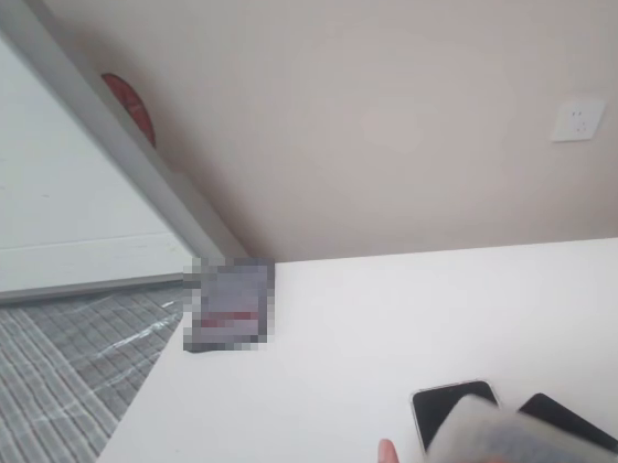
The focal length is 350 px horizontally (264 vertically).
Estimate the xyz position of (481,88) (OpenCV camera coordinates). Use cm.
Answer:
(31.7, -35.4, 66.6)

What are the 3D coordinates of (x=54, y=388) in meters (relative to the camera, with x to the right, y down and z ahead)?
(-0.379, 0.329, 0.639)

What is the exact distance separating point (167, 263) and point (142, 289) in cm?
12.7

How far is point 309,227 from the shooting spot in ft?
2.704

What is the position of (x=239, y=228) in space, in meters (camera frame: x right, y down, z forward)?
(-0.137, -0.001, 0.843)

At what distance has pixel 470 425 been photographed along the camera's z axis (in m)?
0.209

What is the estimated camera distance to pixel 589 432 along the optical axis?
0.174 m

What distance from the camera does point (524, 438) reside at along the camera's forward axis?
185 mm

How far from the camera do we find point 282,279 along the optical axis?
0.470 meters

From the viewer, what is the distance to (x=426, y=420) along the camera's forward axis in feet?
0.756

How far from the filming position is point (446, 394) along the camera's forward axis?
243 millimetres

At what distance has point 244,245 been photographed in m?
0.849

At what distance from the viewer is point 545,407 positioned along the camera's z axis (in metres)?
0.200
